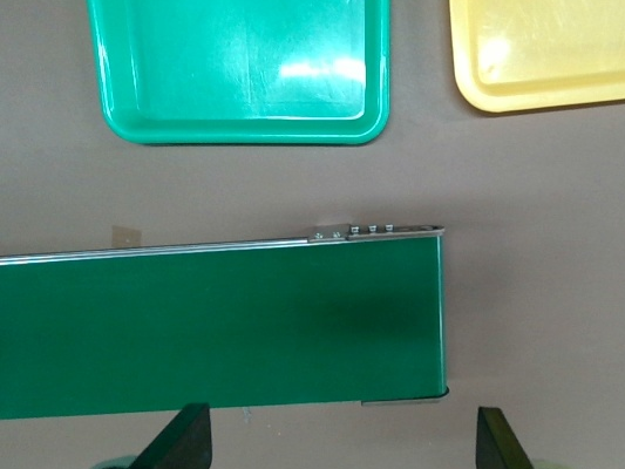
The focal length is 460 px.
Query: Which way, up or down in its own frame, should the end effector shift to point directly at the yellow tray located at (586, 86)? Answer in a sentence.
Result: To aim directly at the yellow tray located at (586, 86), the end effector must shift, in its own frame, up.
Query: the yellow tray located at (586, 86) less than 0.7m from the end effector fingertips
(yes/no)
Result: Yes
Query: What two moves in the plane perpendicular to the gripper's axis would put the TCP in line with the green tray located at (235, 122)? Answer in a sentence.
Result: To center the green tray located at (235, 122) on the tool axis, the gripper moves 0.119m to the left and 0.150m up.
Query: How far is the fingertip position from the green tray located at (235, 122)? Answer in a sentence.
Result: Measured at the fingertips, my distance to the green tray located at (235, 122) is 0.333m.
